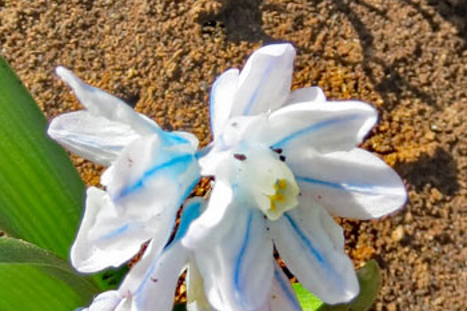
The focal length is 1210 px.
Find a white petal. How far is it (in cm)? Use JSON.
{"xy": [235, 260], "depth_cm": 15.1}
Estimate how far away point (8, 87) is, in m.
0.203
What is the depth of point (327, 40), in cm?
27.1
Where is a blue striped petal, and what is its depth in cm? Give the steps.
Location: (350, 183)
Opposite edges: (287, 163), (406, 199)
Span in the image = √((406 - 287)² + (199 - 163)²) = 124 px
Real span ≈ 1.6 cm
Distance from the camera = focal length · real span / span in the image = 1210 · 1.6 / 124 = 15.6 cm
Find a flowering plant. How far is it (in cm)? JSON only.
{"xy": [140, 206], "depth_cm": 15.0}
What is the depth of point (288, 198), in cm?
15.3
